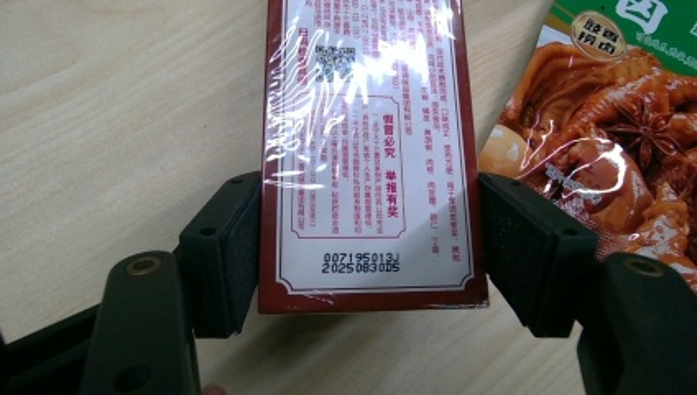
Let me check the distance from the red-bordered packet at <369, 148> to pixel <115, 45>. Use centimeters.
9.6 cm.
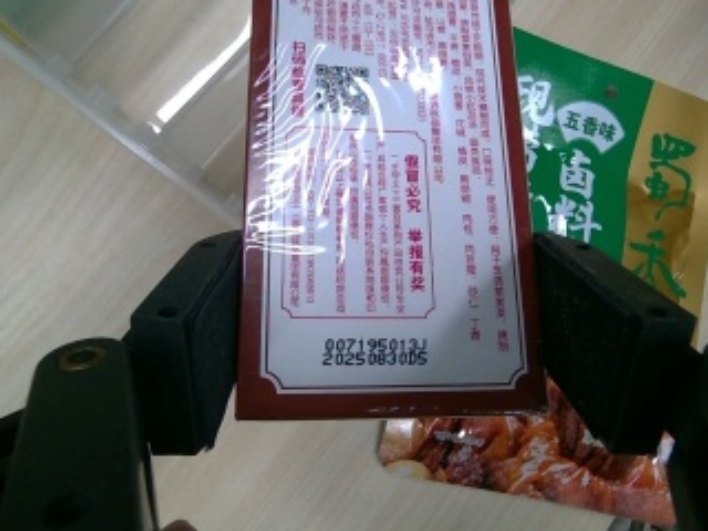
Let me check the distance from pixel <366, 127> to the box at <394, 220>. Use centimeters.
1.9 cm.
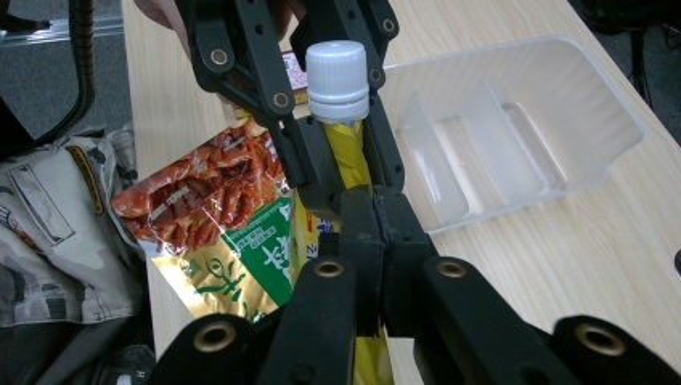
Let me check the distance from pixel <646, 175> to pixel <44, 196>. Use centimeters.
62.9 cm.
